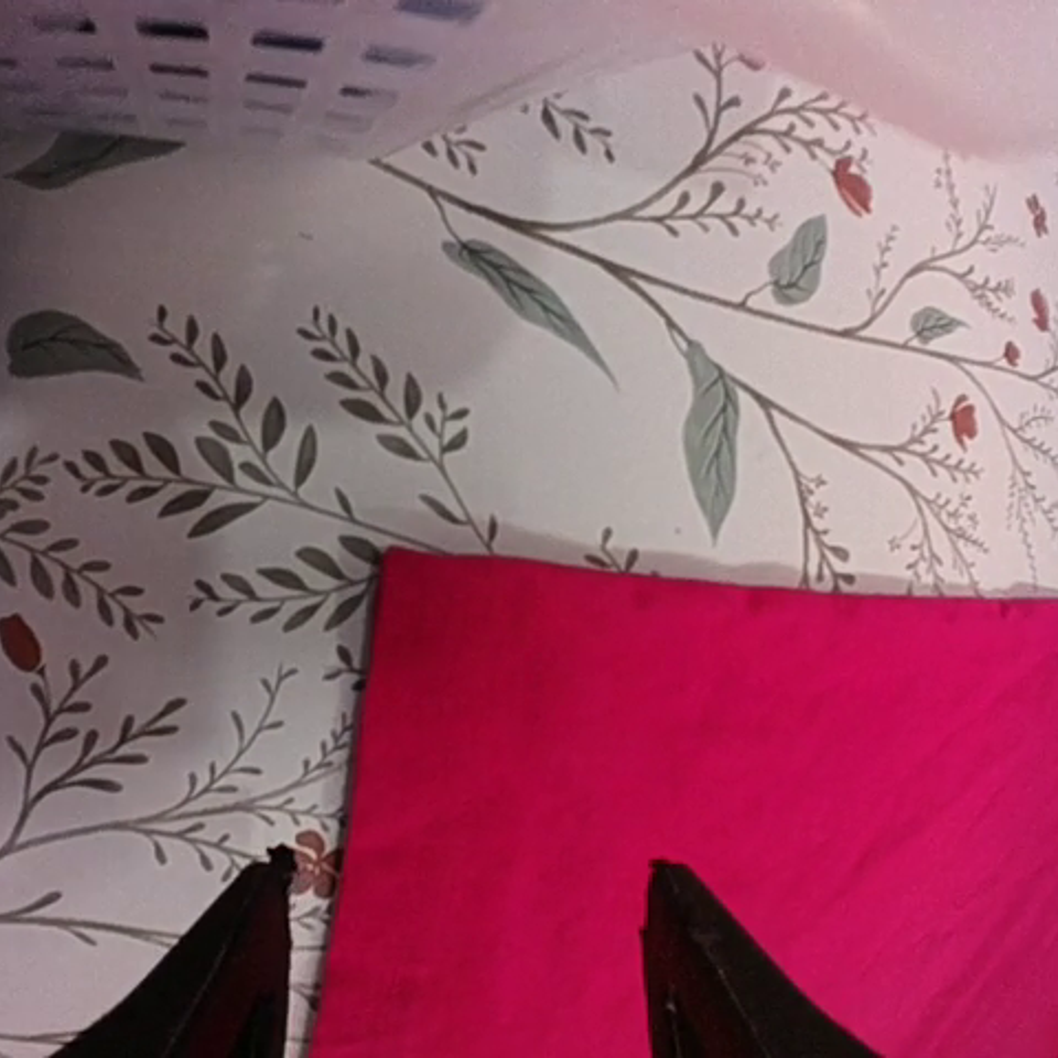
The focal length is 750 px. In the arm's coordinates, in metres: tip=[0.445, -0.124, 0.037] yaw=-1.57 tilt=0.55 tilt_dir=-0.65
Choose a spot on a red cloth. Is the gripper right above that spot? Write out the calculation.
Red cloth: at (920, 792)
Where the gripper would land: (397, 805)
Offset right in the image ≈ 0.151 m
Offset up in the image ≈ -0.028 m
Image right, in the arm's axes = (cos(yaw), sin(yaw)) = (cos(-1.57), sin(-1.57)) = (0.001, -1.000)
Image up, in the arm's axes = (-sin(yaw), cos(yaw)) = (1.000, 0.001)
Move = offset right * image right + offset up * image up = 0.151 * (0.001, -1.000) + (-0.028) * (1.000, 0.001) = (-0.028, -0.151) m
New position = tip + move = (0.445, -0.124) + (-0.028, -0.151) = (0.417, -0.275) m
Distance to move = sqrt((-0.028)^2 + (-0.151)^2) = 0.154 m
Lined up (within 0.02 m)? 0.154 >= 0.02, so no
